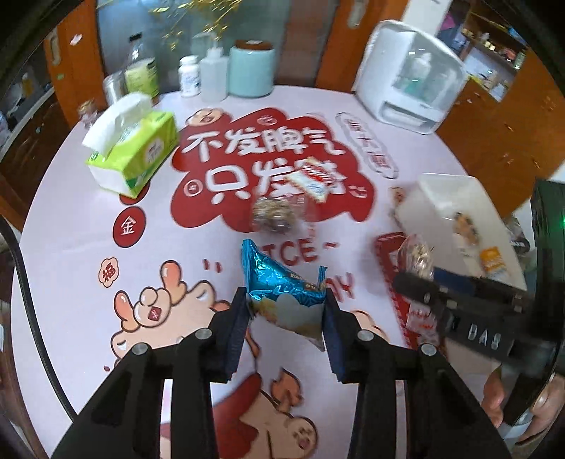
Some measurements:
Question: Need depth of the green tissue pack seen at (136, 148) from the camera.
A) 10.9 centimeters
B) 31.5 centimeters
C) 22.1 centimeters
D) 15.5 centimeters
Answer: C)

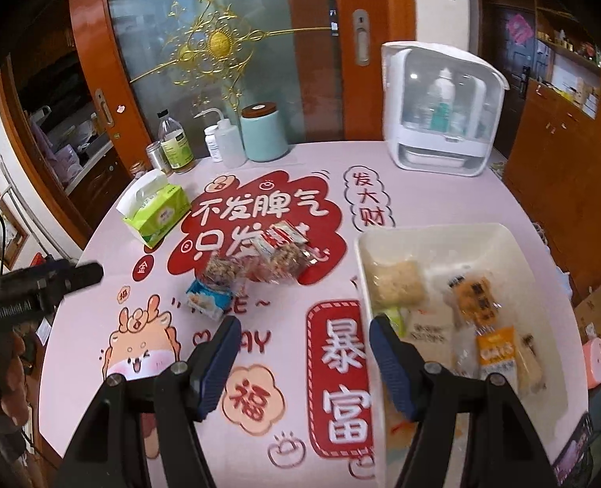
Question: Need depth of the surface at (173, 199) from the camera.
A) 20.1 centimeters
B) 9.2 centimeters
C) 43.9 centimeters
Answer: C)

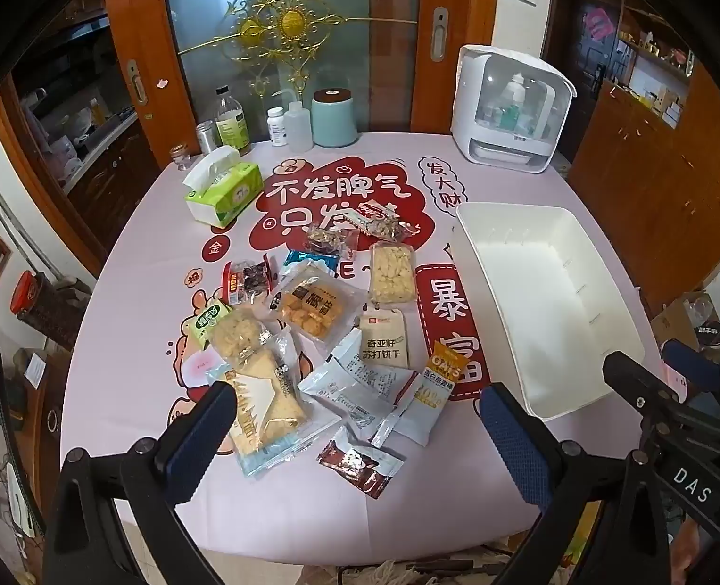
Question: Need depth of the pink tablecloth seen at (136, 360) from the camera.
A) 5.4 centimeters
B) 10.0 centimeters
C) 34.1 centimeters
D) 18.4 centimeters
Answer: C)

